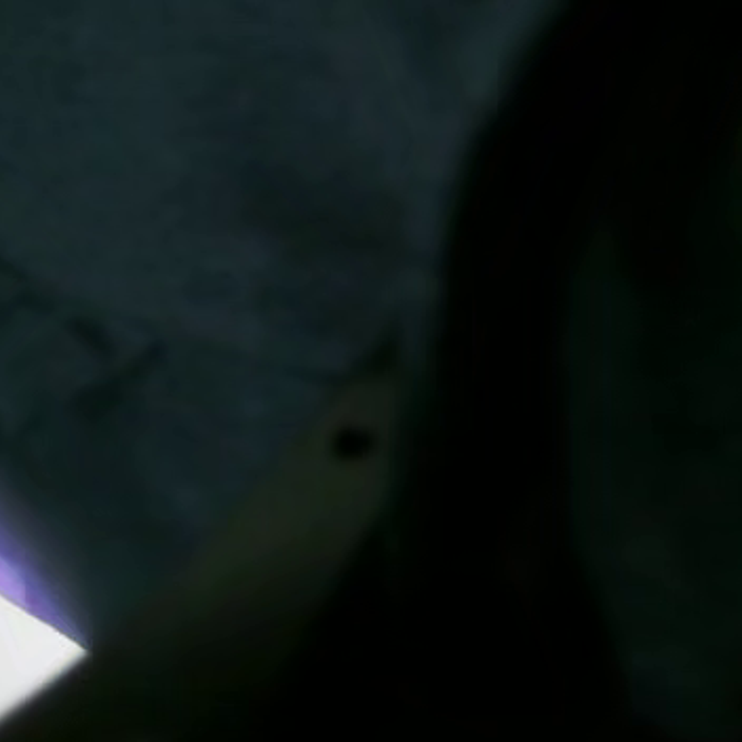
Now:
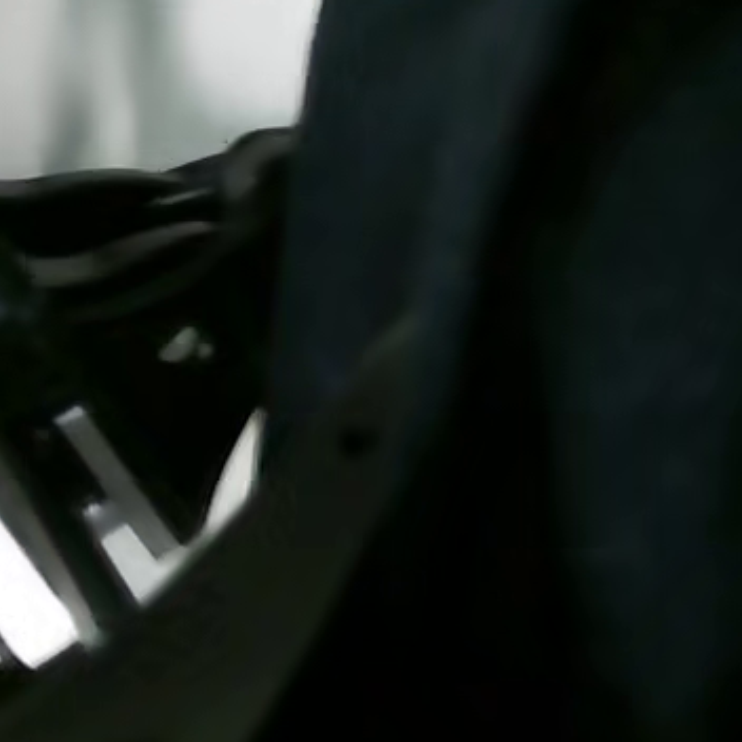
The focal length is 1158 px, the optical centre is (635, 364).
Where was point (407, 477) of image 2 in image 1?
on the gripper
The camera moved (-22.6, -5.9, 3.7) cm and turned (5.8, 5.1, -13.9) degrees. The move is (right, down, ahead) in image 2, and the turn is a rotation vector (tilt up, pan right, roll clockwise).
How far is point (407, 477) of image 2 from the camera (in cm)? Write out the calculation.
Same point in image 1: it moves with the camera, so can't triangulate
Depth by eye ≈ 8.2 cm
